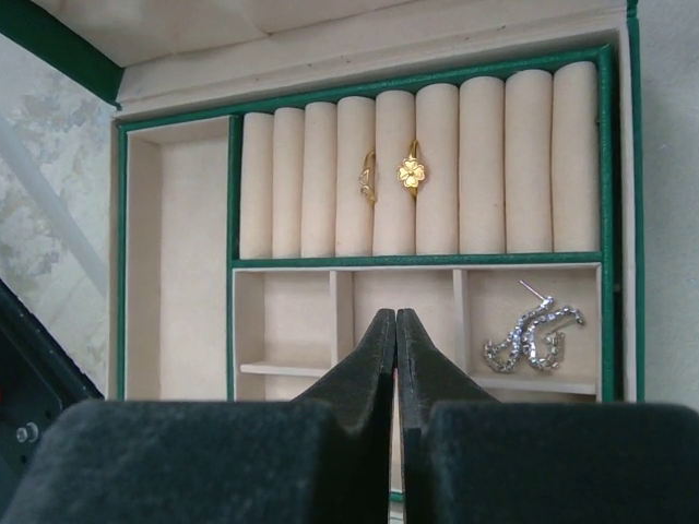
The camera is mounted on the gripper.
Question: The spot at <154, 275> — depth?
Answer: 9.7 inches

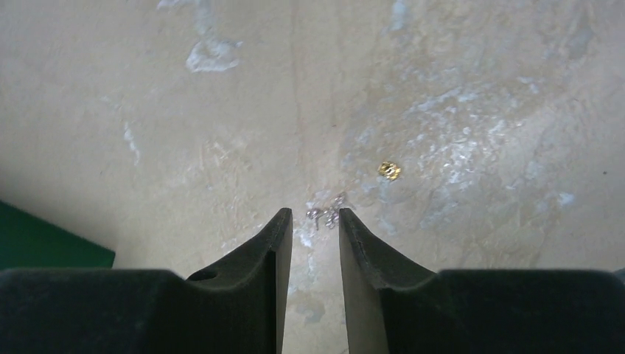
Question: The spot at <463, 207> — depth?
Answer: 7.9 inches

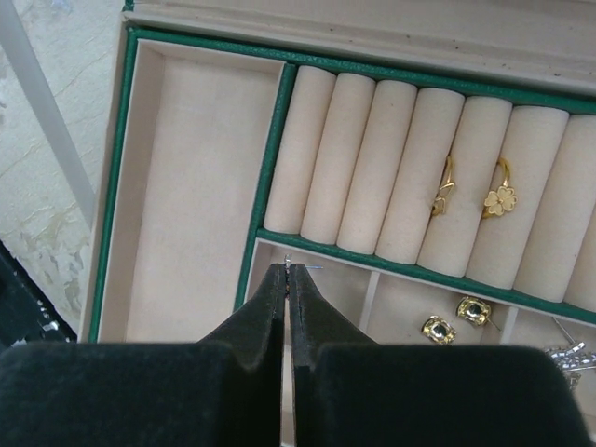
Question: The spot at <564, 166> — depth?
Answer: 5.3 inches

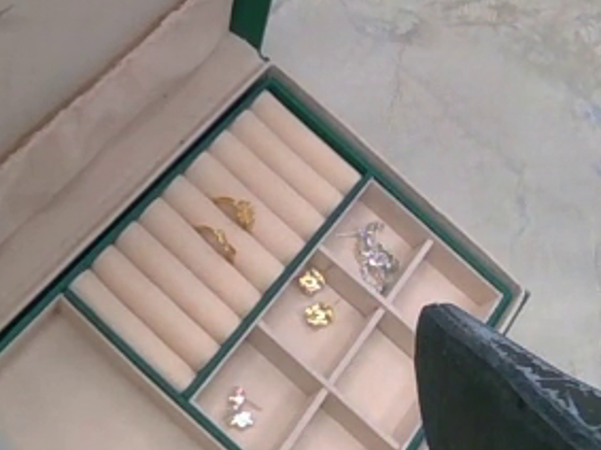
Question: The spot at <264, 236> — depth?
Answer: 15.9 inches

